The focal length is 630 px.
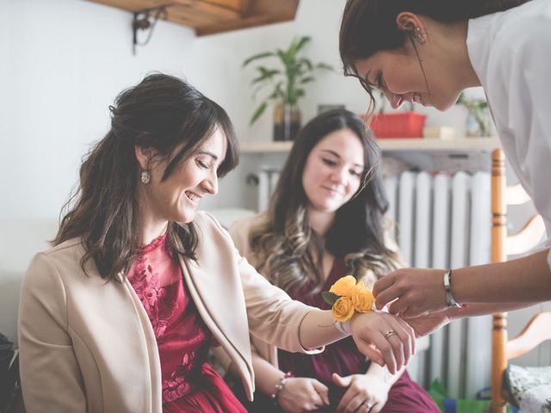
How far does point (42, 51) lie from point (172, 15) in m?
0.59

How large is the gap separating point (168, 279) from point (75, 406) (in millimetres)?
355

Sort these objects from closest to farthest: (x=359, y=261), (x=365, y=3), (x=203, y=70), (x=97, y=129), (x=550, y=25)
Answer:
(x=550, y=25) < (x=365, y=3) < (x=359, y=261) < (x=97, y=129) < (x=203, y=70)

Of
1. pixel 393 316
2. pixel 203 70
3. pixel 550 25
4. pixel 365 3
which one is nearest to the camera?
pixel 550 25

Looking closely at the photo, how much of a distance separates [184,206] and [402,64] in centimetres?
55

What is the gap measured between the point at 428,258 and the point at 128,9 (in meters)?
1.67

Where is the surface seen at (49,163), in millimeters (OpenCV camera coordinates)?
(-827, -156, 2291)

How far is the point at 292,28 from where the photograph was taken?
3273mm

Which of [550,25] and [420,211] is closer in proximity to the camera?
[550,25]

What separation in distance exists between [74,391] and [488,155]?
217 centimetres

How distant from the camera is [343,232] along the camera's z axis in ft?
7.02

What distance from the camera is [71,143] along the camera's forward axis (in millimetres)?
2363

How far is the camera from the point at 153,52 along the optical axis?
8.74 feet

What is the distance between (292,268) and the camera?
1.96m

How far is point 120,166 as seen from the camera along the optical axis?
1377mm

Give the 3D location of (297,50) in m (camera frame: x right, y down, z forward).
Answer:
(0.11, -0.78, 3.12)

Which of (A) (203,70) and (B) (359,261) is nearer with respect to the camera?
(B) (359,261)

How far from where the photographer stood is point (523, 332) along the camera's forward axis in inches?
82.5

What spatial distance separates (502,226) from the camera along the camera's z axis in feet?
6.89

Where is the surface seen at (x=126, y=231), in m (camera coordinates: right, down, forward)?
(-0.32, 0.05, 1.36)

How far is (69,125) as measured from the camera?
7.72ft

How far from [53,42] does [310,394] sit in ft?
5.01

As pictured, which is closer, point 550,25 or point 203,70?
point 550,25
